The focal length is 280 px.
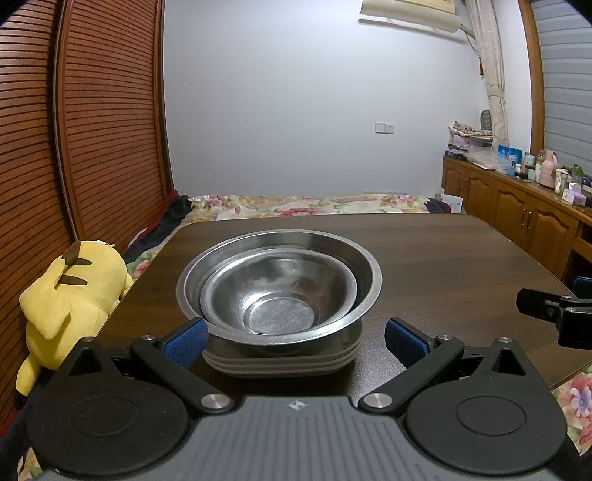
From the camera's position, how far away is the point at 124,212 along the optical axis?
0.935 metres

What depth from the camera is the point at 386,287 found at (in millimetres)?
332

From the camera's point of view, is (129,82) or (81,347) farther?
(129,82)

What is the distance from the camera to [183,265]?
1.308ft

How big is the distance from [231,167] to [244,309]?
2.123m

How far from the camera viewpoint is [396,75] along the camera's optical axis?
5.885 ft

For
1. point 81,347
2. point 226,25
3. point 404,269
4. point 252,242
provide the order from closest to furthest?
point 81,347 < point 252,242 < point 404,269 < point 226,25

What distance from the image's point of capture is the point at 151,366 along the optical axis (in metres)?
0.073

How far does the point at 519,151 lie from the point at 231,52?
2311 millimetres

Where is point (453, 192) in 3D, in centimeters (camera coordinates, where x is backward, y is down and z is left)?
(-200.1, -53.4, -128.1)

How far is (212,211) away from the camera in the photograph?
1.337 meters

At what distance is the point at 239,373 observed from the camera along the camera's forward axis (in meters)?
0.196

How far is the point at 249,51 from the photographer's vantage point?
5.607ft

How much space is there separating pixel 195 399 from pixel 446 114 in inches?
102.02

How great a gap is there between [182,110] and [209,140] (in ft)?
1.223

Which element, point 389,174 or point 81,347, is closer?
point 81,347

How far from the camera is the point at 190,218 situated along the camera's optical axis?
4.014 feet

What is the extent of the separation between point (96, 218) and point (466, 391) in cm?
102.4

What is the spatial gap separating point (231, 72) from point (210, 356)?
2.266m

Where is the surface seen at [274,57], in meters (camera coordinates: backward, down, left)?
(-1.738, -1.564, 0.198)

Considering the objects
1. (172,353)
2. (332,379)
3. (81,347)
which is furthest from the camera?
(332,379)

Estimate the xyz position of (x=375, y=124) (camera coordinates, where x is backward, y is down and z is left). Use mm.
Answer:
(-1995, -1074, -613)

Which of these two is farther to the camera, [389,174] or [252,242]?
[389,174]
